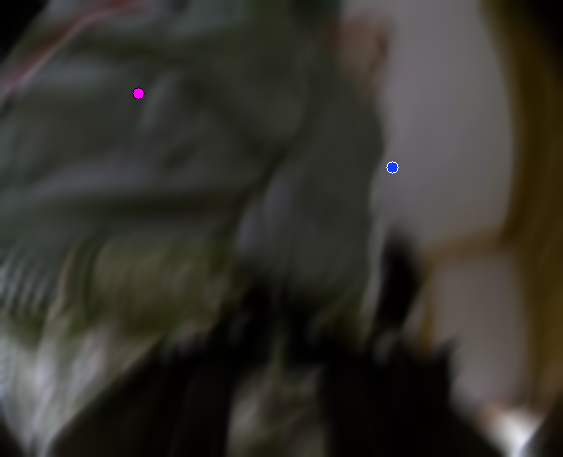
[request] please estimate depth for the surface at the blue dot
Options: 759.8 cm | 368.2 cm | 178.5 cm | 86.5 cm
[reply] 86.5 cm
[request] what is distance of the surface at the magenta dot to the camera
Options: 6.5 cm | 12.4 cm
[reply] 12.4 cm
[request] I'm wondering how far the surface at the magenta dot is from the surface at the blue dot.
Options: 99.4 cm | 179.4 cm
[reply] 99.4 cm
